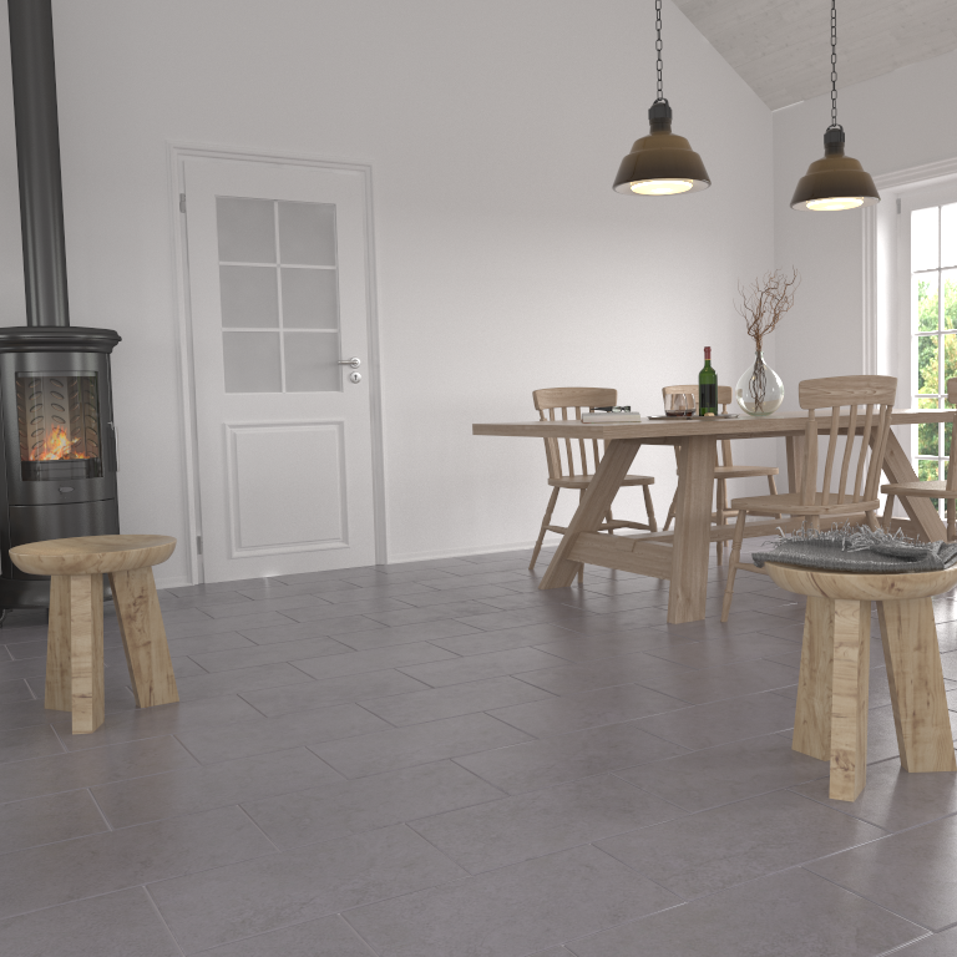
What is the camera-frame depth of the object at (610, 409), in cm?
448.4
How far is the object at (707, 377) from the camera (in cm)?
470.6
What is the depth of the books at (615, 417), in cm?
448.6
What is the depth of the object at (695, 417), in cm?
468.9
